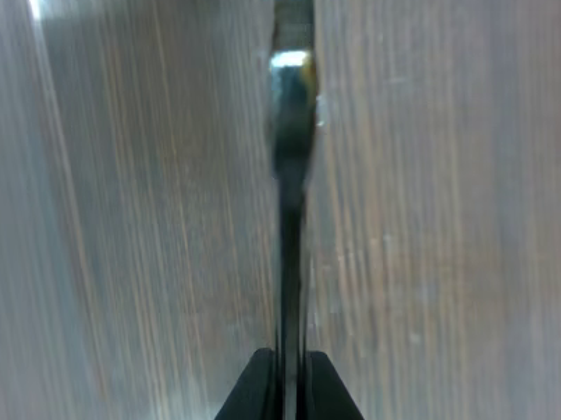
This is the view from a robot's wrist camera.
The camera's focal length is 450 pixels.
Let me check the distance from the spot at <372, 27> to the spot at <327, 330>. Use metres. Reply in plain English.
Close to 0.095 m.
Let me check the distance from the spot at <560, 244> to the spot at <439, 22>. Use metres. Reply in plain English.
Close to 0.079 m.
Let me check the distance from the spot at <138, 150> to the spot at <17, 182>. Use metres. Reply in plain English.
Close to 0.040 m.
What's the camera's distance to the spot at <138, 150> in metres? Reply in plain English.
About 0.140 m.
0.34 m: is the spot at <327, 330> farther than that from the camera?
no
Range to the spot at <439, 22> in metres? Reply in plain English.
Depth: 0.133 m.
